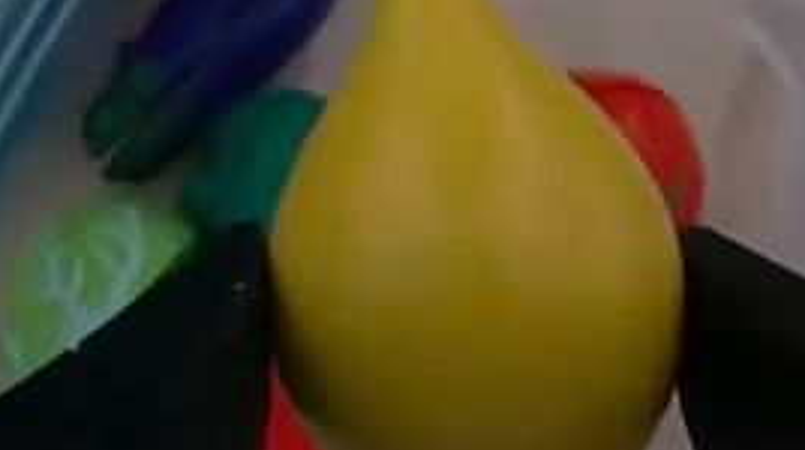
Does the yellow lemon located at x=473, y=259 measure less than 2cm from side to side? No.
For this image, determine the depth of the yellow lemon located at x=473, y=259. Its depth is about 8.8cm.
